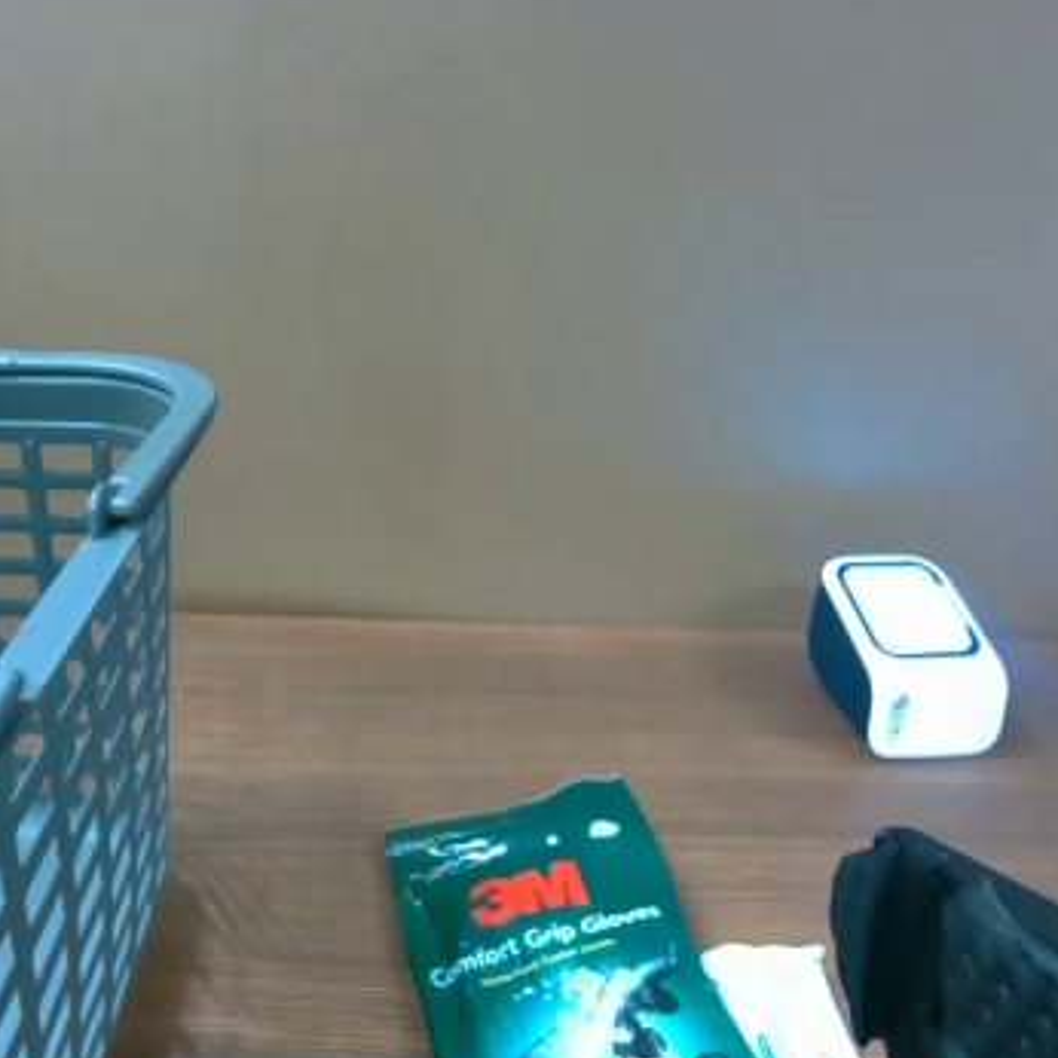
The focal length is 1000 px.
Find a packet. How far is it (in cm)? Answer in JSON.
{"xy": [558, 973], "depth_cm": 44.3}
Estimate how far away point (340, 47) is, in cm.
61.7
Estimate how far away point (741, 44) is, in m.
0.600
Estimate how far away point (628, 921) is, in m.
0.460
